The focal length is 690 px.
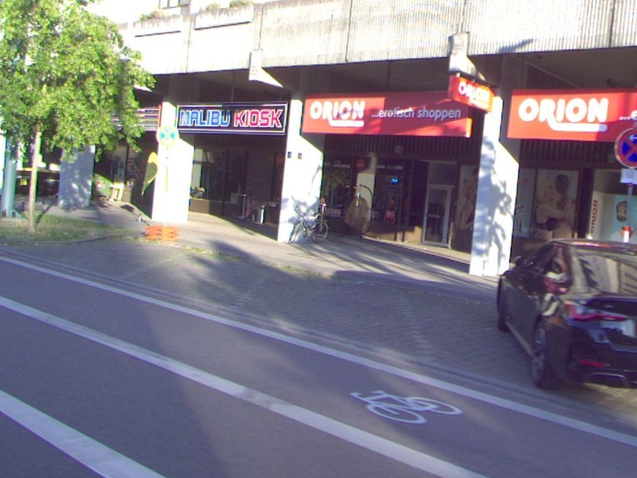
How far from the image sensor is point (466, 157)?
76.6 feet

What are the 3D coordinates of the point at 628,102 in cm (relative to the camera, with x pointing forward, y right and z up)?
(1357, 648, 278)

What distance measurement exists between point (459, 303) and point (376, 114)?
27.0 feet

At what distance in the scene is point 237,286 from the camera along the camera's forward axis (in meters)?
12.7

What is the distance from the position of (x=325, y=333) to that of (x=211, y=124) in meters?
16.9

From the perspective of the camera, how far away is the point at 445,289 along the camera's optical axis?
13.5 metres

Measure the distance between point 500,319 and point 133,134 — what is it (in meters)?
11.9

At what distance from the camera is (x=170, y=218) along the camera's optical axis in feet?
88.7

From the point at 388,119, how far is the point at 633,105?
6.85 meters

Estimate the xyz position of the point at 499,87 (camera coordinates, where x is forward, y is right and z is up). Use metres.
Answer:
(15.96, 4.30, 3.48)

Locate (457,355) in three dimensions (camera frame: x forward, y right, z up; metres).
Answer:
(8.07, 1.64, -1.33)

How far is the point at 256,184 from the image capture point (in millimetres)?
31878

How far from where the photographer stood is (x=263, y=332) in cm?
881

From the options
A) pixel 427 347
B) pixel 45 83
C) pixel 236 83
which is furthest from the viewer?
pixel 236 83

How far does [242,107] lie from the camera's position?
23.5 m

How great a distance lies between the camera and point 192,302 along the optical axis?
35.6 ft

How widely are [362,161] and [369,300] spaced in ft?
51.3

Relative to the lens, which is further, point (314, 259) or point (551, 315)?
point (314, 259)

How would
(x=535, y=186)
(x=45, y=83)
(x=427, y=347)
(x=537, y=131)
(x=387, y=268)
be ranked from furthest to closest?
(x=535, y=186), (x=45, y=83), (x=387, y=268), (x=537, y=131), (x=427, y=347)

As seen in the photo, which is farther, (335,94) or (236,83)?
(236,83)

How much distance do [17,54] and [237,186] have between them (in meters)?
19.7

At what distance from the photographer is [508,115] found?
16.3 m
